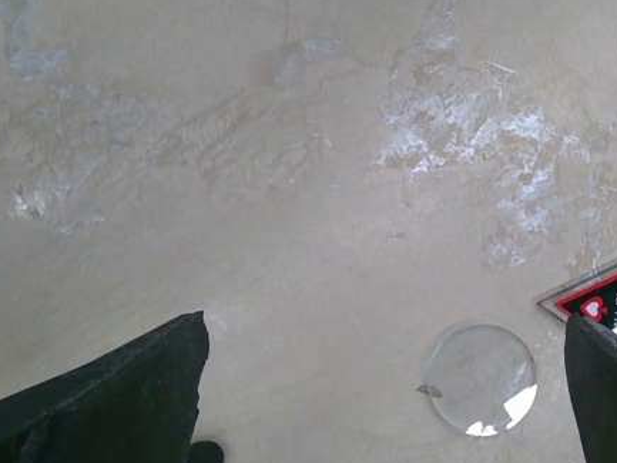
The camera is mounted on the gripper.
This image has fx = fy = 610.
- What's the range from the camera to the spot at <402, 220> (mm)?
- Looks like 353 mm.
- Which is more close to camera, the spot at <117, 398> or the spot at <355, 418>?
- The closer one is the spot at <117, 398>.
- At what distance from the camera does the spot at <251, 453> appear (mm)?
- Roughly 352 mm from the viewpoint.
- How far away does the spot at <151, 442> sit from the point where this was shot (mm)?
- 122 mm.
